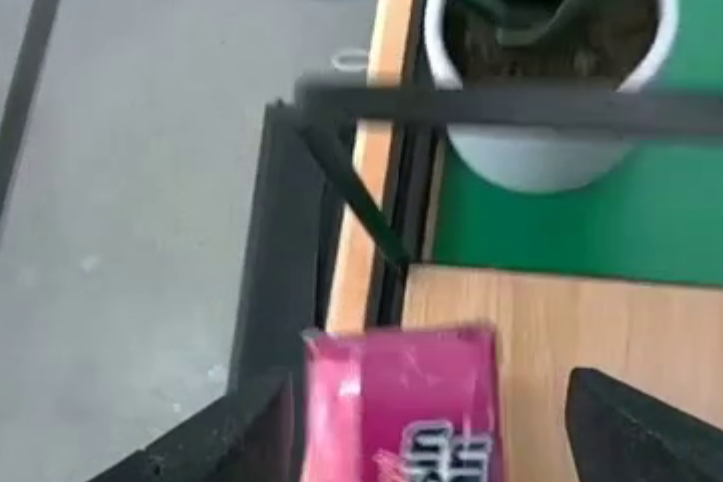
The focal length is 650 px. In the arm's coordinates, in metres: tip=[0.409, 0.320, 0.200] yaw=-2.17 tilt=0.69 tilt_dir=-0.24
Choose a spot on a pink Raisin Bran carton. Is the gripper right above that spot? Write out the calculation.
Pink Raisin Bran carton: pixel (407, 477)
Where the gripper would land: (454, 408)
Gap right in the picture ≈ -0.010 m
Gap up in the picture ≈ -0.014 m
Picture right, in the arm's axes = (cos(yaw), sin(yaw)) = (cos(-2.17), sin(-2.17)) = (-0.564, -0.826)
Picture up, in the arm's axes = (-sin(yaw), cos(yaw)) = (0.826, -0.564)
Move = gap right × picture right + gap up × picture up = -0.010 × (-0.564, -0.826) + (-0.014) × (0.826, -0.564) = (-0.006, 0.016) m
New position = tip + move = (0.409, 0.320) + (-0.006, 0.016) = (0.403, 0.336) m
Length of the move = √((-0.006)² + 0.016²) = 0.017 m
Lined up (within 0.02 m)? 0.017 < 0.02, so yes
